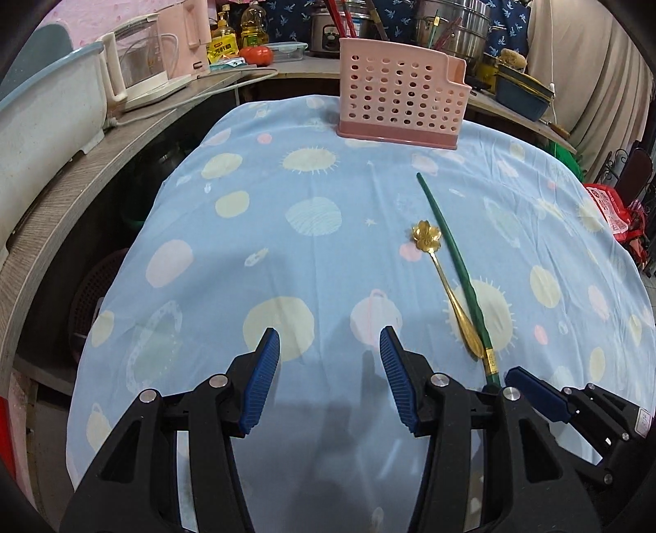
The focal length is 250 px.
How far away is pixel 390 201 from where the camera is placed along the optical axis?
23.3cm

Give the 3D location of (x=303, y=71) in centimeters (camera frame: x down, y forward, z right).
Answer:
(-50.5, 51.0, -6.6)

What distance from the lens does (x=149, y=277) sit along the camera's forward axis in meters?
0.17

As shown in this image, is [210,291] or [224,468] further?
[210,291]

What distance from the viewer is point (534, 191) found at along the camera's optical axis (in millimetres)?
273

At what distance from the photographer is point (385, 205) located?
22.9 cm

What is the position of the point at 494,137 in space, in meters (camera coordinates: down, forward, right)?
(-0.226, 0.332, 0.294)

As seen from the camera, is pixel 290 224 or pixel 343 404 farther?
pixel 290 224

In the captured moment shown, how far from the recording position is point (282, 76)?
510 millimetres

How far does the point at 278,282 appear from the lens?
176 millimetres

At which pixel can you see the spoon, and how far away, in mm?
[446, 287], 177 mm

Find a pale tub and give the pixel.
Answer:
[41,122]

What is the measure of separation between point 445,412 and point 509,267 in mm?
189

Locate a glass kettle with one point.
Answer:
(139, 69)

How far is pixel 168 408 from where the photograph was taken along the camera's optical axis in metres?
0.07

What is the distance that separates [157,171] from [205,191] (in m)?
0.33

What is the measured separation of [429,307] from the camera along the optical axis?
167mm

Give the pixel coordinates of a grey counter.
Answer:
(82, 176)

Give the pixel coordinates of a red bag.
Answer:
(611, 209)

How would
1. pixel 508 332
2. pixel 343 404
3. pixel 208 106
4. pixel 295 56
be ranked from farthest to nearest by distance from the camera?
1. pixel 295 56
2. pixel 208 106
3. pixel 508 332
4. pixel 343 404

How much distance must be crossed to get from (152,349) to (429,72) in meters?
0.41

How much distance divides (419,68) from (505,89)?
2.030 feet
